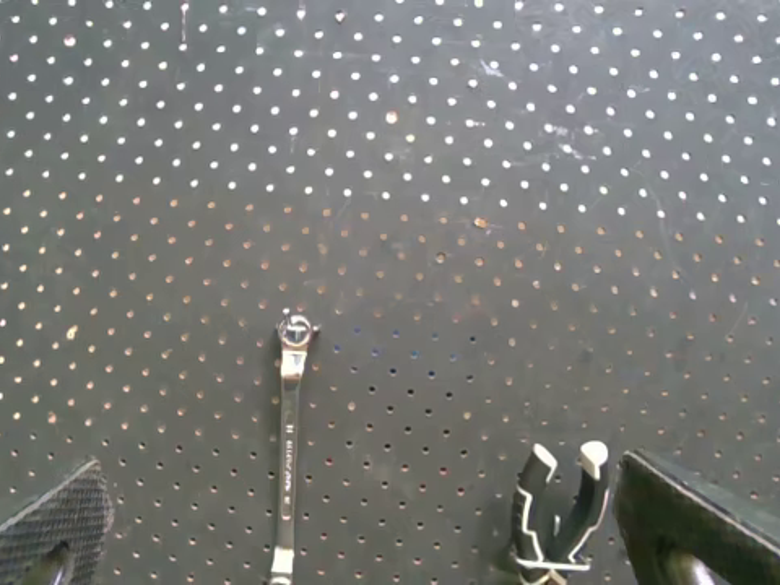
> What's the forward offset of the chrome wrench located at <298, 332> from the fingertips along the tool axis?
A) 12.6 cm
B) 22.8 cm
B)
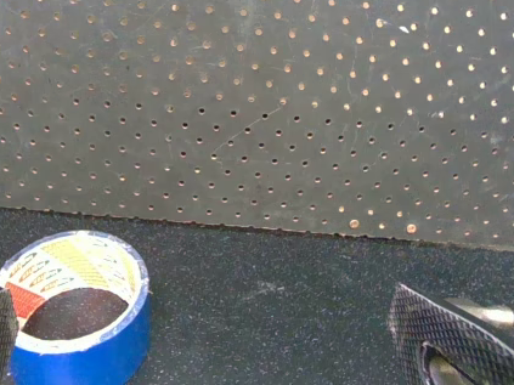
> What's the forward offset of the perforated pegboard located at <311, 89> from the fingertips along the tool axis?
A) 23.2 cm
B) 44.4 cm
A)
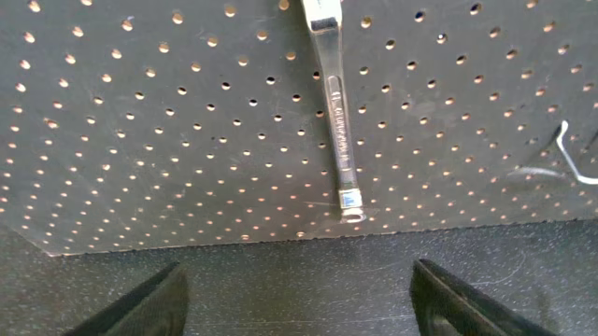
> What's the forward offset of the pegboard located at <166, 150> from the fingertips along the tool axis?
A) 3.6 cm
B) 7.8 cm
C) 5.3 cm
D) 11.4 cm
D)
